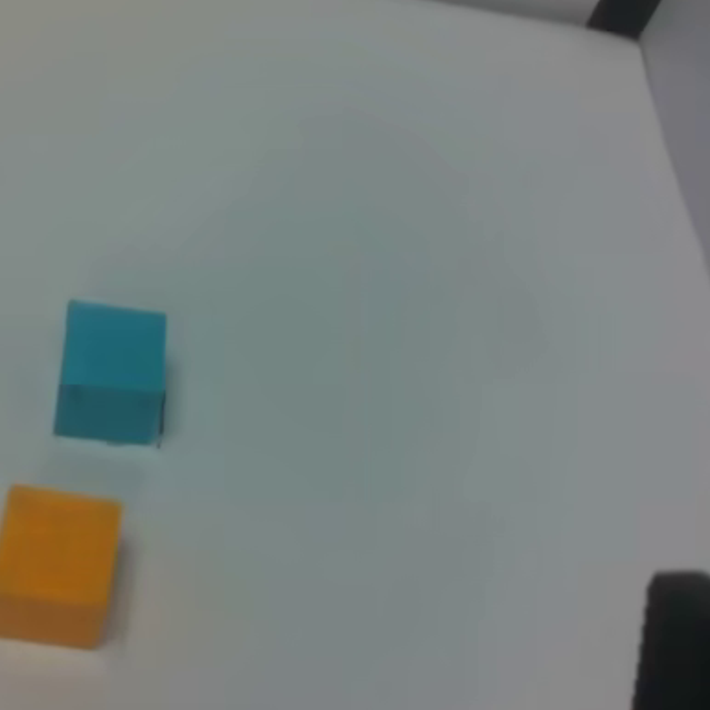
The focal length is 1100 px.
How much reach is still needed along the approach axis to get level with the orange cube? About 8.7 inches.
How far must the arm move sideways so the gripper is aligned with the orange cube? 2.4 inches to the left.
